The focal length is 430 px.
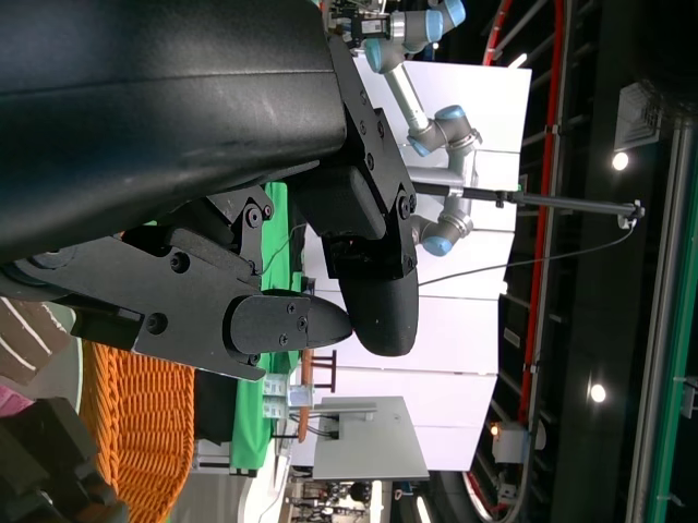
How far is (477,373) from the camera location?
2314 mm

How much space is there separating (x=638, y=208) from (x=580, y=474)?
3945 millimetres

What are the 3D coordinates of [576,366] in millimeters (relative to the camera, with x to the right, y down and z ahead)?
(2155, 1019, 4139)

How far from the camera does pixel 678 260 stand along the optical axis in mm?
2747

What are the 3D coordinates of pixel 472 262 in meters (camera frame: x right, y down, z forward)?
(0.610, -0.003, 2.234)

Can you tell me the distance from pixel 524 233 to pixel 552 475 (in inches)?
115.58

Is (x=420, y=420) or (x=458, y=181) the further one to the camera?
(x=420, y=420)

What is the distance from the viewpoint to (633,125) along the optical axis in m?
3.310

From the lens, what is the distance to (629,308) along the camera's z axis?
3451 millimetres

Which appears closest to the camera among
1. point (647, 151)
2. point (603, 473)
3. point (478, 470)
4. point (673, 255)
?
point (673, 255)

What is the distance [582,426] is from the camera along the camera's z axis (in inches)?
157.25

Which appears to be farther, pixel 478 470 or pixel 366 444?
pixel 478 470

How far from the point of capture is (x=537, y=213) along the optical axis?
5465 millimetres

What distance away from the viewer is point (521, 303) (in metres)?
5.484

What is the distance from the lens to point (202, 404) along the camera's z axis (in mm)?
938

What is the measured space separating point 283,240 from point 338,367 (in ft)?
4.413

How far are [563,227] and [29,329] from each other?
524.4 centimetres

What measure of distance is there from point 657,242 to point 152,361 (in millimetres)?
3689

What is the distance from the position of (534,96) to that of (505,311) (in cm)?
285.3

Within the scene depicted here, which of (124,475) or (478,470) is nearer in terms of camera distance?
(124,475)

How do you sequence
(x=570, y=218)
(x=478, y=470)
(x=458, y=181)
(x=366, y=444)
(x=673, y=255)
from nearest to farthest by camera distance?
(x=366, y=444) < (x=458, y=181) < (x=673, y=255) < (x=570, y=218) < (x=478, y=470)

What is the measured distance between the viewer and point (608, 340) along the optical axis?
3709 millimetres

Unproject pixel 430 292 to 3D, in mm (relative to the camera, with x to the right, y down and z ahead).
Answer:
(386, 156, 2228)
